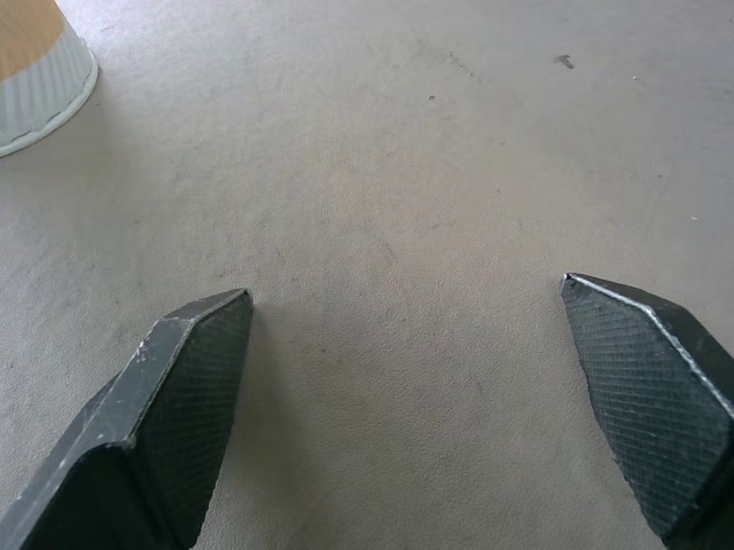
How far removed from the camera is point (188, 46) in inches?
6.14

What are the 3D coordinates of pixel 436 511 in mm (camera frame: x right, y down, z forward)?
(13, 43, 83)

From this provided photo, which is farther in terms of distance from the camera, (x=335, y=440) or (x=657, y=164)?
(x=657, y=164)

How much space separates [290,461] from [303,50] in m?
0.132

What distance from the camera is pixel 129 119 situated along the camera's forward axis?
13.7 centimetres

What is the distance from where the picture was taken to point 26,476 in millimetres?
86

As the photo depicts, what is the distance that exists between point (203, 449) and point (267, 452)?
1.9cm

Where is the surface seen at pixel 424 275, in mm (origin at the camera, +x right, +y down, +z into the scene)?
(14, -1, 109)

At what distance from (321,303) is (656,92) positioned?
128mm

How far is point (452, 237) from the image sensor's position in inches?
4.51

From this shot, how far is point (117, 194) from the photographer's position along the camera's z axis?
0.121 m

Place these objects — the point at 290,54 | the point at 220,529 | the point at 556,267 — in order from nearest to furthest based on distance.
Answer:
the point at 220,529 → the point at 556,267 → the point at 290,54

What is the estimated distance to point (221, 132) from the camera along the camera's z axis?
0.134 m

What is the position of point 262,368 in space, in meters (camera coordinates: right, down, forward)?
(-0.023, 0.019, 0.097)

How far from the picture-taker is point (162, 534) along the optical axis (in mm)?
63

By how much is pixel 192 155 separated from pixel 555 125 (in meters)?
0.108

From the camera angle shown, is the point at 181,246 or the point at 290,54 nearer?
the point at 181,246

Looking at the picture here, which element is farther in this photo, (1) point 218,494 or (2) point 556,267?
(2) point 556,267

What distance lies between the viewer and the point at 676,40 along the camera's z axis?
0.512 ft

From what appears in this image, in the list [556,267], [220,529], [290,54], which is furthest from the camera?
[290,54]

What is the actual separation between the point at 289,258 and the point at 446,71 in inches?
3.41

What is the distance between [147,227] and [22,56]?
61 millimetres

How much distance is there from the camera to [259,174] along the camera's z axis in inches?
4.91
